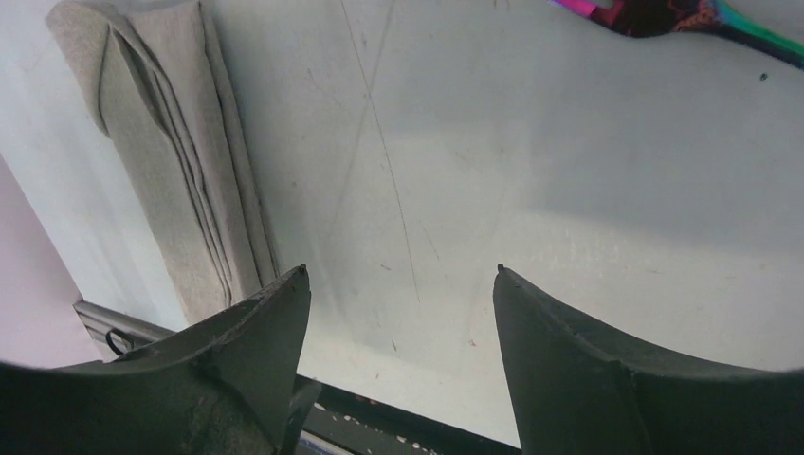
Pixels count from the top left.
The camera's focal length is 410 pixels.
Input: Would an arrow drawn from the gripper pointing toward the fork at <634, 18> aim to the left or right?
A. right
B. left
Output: A
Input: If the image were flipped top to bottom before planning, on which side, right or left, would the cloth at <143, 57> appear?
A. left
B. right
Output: A
